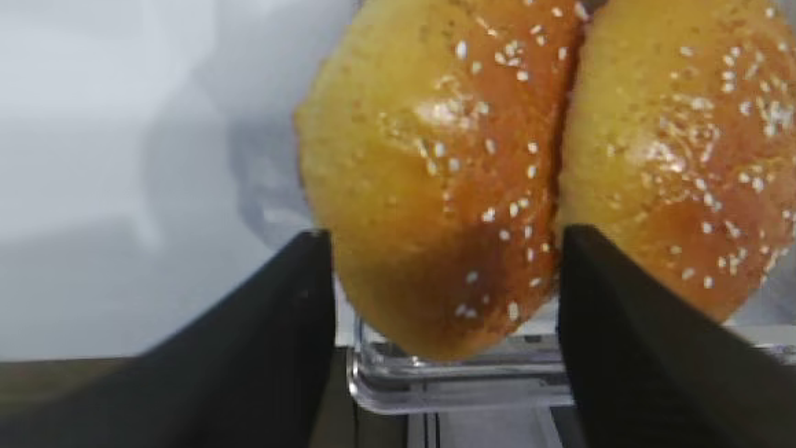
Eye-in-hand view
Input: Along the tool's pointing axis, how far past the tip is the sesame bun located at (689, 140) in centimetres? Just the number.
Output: 2.3
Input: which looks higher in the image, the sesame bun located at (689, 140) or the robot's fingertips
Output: the sesame bun located at (689, 140)
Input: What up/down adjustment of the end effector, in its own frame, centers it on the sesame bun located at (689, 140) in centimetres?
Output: up: 2.3
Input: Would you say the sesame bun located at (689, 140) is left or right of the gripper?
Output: right
